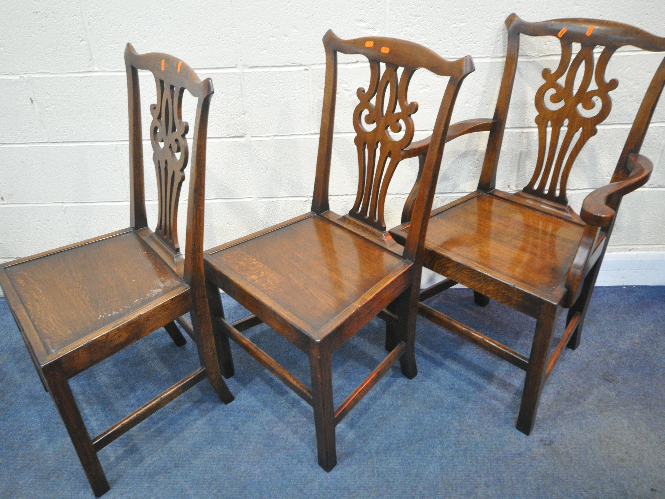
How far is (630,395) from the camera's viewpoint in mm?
1584

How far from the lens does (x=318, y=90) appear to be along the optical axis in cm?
167

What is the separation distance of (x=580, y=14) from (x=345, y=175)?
0.99 metres

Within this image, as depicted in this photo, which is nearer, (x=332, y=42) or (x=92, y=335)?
(x=92, y=335)

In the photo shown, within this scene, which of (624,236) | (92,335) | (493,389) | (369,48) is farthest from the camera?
(624,236)

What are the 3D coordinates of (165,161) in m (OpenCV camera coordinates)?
(-0.51, -0.27, 1.35)

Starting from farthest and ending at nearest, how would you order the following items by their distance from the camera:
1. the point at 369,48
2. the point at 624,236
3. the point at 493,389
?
1. the point at 624,236
2. the point at 493,389
3. the point at 369,48

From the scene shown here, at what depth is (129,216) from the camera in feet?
5.77

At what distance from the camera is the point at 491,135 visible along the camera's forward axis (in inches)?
64.7

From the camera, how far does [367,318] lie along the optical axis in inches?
49.6

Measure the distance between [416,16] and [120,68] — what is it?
108 cm

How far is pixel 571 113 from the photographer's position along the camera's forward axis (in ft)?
4.97

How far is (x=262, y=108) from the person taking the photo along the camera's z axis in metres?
1.70

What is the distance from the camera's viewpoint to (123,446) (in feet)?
4.74

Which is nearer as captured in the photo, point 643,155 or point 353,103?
point 643,155

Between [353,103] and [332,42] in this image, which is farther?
[353,103]

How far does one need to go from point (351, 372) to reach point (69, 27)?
5.29ft

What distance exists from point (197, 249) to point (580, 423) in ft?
4.41

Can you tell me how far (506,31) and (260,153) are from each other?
100 cm

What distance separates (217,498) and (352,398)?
488 mm

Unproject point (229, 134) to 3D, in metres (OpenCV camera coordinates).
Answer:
(-0.41, -0.45, 1.75)

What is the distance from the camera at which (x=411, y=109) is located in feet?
4.16

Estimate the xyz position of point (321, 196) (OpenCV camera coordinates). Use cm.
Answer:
(-4, -19, 161)
